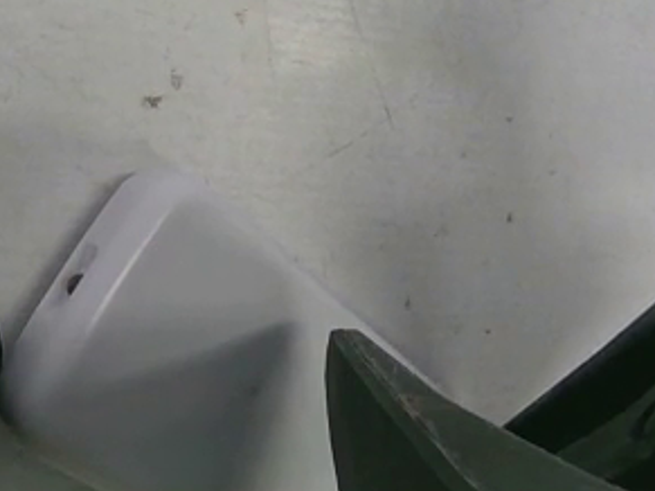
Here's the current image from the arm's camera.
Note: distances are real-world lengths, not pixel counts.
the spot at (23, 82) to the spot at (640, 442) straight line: 11.6cm
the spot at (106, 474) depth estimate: 14.5cm
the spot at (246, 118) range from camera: 17.6cm
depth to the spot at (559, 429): 21.5cm
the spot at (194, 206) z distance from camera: 15.1cm
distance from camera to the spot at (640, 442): 14.8cm
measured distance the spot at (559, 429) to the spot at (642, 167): 9.4cm
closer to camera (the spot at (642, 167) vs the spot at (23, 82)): the spot at (23, 82)
